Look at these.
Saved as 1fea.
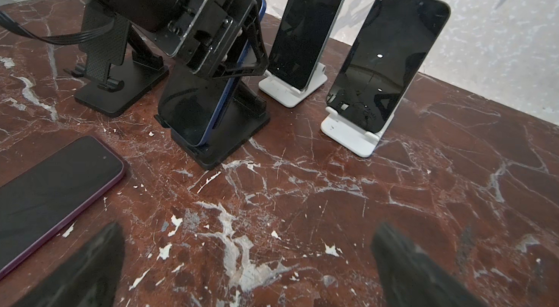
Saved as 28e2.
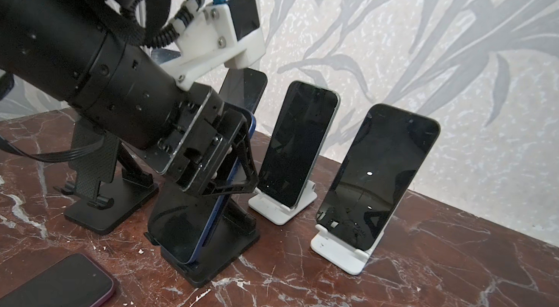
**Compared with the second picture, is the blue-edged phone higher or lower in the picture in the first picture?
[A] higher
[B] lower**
[A] higher

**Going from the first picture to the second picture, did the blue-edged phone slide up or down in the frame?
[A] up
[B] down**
[B] down

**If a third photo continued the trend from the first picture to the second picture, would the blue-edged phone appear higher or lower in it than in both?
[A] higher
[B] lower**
[B] lower

